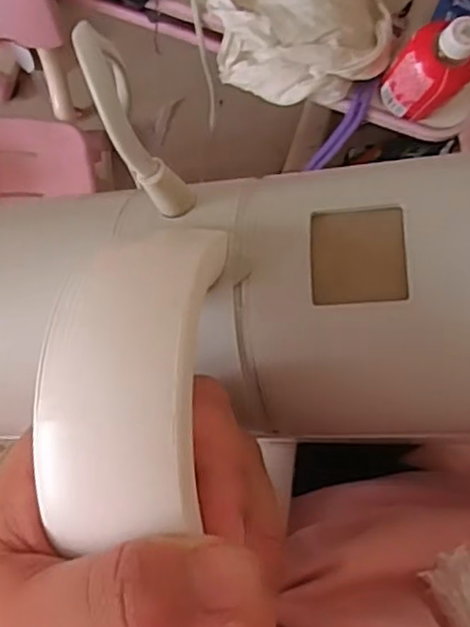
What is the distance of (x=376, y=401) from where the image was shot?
0.658ft

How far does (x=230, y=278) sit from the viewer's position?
0.194 m

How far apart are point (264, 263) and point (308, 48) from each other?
50.6cm

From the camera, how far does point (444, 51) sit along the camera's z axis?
0.586 m

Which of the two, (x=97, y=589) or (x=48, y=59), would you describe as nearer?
(x=97, y=589)

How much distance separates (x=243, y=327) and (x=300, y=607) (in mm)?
84

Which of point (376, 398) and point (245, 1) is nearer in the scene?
point (376, 398)

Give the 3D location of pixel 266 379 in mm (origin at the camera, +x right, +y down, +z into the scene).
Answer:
(9, 19, 200)

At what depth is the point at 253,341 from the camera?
0.194 metres

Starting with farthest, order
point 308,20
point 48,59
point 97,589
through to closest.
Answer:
point 48,59 → point 308,20 → point 97,589

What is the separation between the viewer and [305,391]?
7.94 inches

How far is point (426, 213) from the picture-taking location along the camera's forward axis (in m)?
0.184

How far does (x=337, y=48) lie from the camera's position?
2.080 ft

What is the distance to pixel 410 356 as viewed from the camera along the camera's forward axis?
0.188m

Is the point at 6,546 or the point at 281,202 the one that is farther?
the point at 281,202

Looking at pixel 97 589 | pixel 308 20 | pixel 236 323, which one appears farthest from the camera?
pixel 308 20

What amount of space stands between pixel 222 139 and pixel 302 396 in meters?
1.114

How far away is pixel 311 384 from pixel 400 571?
0.207ft

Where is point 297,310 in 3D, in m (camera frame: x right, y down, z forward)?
(0.018, -0.001, 0.190)

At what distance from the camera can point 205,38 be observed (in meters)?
0.700

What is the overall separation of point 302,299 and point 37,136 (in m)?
0.737

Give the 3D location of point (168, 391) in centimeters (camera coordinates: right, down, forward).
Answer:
(-1.5, 1.7, 15.1)

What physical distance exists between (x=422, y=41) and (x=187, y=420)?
1.821 ft
